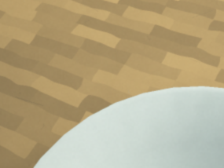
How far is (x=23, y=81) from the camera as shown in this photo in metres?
0.205

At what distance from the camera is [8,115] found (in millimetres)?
191

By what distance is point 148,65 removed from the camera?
20.6cm

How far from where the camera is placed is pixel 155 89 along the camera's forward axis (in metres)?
0.195

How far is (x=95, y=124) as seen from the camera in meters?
0.159

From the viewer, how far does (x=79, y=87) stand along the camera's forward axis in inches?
7.86

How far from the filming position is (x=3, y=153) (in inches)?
6.95

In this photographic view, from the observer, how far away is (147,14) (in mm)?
234

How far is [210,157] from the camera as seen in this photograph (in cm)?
16.0
